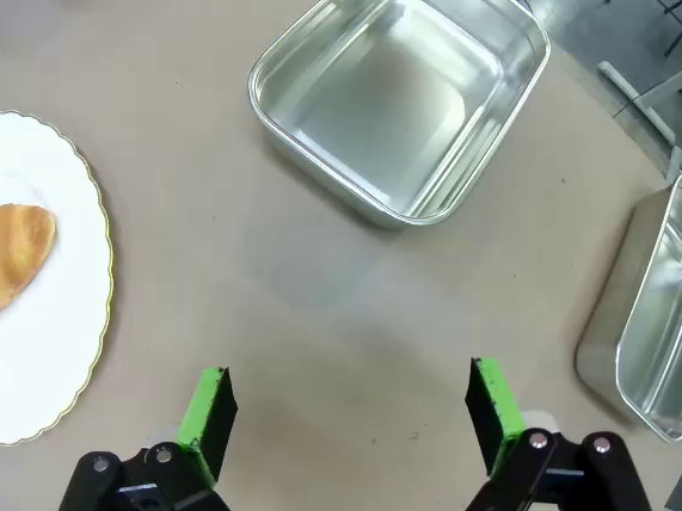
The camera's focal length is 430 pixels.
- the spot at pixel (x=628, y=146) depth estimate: 31.0 cm
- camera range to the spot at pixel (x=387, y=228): 26.4 cm
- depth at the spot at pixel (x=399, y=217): 21.2 cm
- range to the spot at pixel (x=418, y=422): 25.2 cm
